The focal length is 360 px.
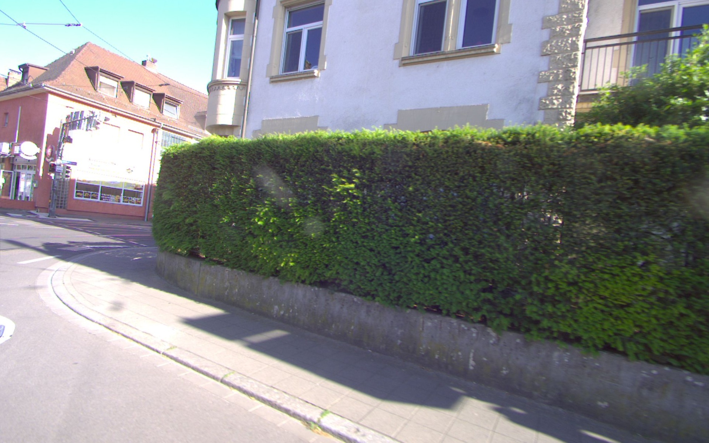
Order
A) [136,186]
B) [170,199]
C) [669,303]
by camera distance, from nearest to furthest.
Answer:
[669,303] < [170,199] < [136,186]

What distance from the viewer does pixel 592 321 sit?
324 centimetres

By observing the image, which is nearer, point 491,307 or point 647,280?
point 647,280

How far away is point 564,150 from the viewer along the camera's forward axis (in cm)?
349

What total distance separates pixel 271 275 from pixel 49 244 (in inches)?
365

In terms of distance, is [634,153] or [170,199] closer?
[634,153]

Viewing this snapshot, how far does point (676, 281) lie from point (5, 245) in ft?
44.0

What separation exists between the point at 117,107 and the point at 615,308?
3142cm

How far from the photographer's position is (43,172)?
22857 mm

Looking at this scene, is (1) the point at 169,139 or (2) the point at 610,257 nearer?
(2) the point at 610,257

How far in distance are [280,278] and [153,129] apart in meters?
28.4

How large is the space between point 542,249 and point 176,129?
32068 mm

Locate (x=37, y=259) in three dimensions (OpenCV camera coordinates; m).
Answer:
(-7.02, 0.60, 8.03)

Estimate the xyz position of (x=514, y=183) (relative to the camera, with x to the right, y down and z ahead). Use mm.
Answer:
(1603, -466, 3679)

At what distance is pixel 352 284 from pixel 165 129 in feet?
97.7

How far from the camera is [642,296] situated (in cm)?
309

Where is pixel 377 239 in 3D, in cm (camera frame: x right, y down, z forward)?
(25, 9, 425)

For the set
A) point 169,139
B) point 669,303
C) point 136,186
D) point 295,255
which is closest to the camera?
point 669,303

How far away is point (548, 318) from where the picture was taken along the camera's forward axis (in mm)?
3386

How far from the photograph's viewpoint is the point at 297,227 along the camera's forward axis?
485cm

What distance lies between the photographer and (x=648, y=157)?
10.3 feet

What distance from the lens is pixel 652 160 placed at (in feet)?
10.3

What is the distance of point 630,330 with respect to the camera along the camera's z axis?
3.10 metres
